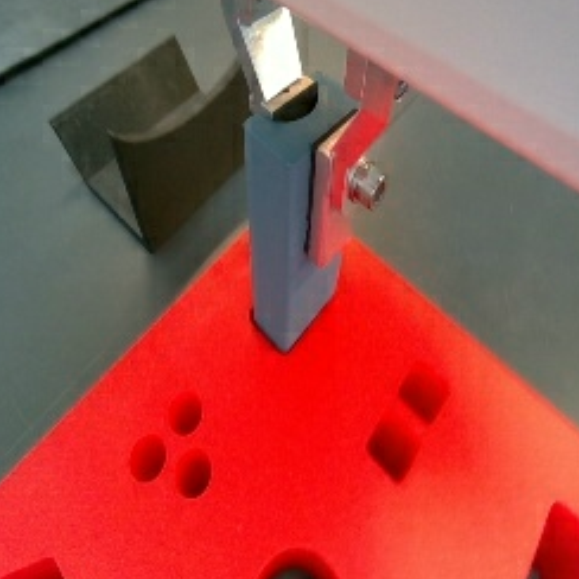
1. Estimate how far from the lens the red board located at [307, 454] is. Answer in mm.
~153 mm
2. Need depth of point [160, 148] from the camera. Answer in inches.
~8.9 in
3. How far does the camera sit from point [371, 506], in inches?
~5.7 in
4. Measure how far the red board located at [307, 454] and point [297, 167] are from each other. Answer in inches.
~3.5 in
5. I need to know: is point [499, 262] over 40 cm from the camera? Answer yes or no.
no
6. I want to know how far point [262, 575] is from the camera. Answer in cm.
~13.7 cm
